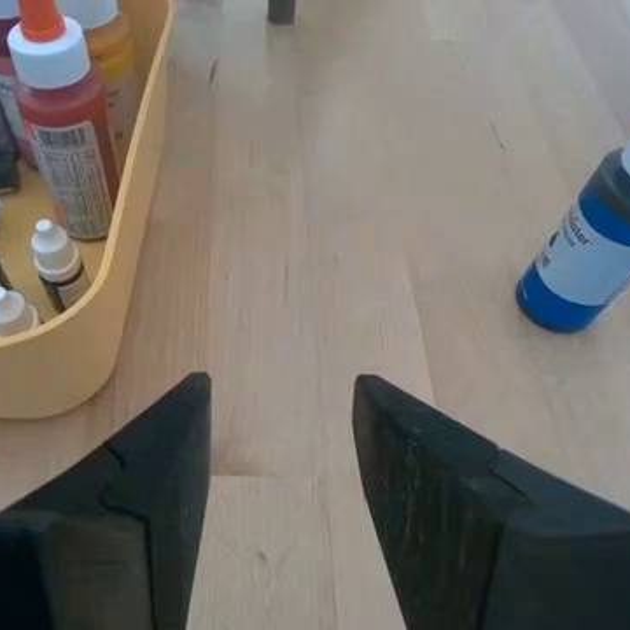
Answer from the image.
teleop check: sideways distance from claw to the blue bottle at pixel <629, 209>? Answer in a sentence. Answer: The off-center distance of the blue bottle at pixel <629, 209> from the gripper centerline is 12 cm right.
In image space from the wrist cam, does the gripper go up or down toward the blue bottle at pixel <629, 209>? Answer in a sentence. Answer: To face the blue bottle at pixel <629, 209> head-on, the arm should shift in its camera frame up.
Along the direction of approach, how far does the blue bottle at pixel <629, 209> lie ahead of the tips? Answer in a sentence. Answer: The axial distance from the jaws to the blue bottle at pixel <629, 209> is 9 cm.
